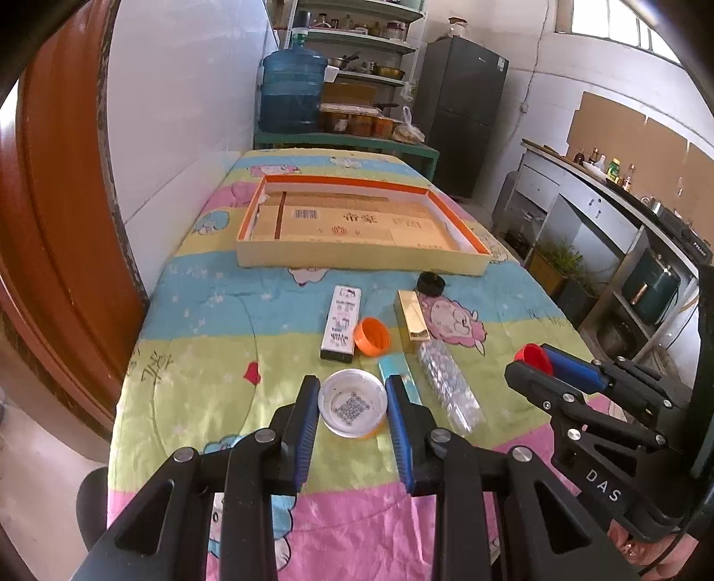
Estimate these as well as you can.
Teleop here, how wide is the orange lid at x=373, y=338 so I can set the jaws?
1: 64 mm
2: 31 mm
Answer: 2
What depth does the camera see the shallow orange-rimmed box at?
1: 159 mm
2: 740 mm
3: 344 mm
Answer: 3
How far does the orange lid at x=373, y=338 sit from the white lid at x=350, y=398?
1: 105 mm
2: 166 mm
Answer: 1
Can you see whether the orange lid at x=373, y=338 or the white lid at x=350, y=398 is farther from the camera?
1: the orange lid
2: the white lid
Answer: 1
